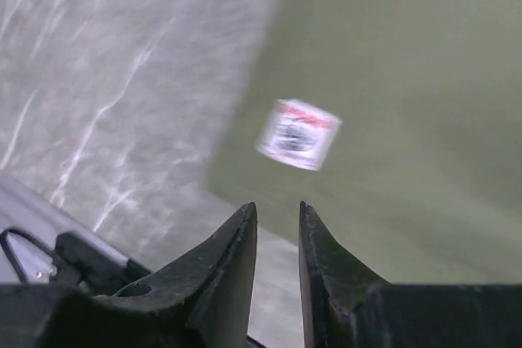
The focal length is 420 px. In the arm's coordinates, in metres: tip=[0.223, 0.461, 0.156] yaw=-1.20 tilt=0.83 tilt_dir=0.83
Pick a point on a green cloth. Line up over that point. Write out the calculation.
Green cloth: pixel (458, 33)
Where the gripper would land: (378, 164)
Gap right in the picture ≈ 0.045 m
Gap up in the picture ≈ 0.080 m
Picture right, in the arm's axes = (cos(yaw), sin(yaw)) = (cos(-1.20), sin(-1.20)) = (0.362, -0.932)
Picture up, in the arm's axes = (-sin(yaw), cos(yaw)) = (0.932, 0.362)
Move = gap right × picture right + gap up × picture up = 0.045 × (0.362, -0.932) + 0.080 × (0.932, 0.362) = (0.091, -0.013) m
New position = tip + move = (0.223, 0.461) + (0.091, -0.013) = (0.314, 0.448) m
Length of the move = √(0.091² + (-0.013)²) = 0.092 m
Lined up before moving (within 0.02 m)? 0.092 ≥ 0.02, so no
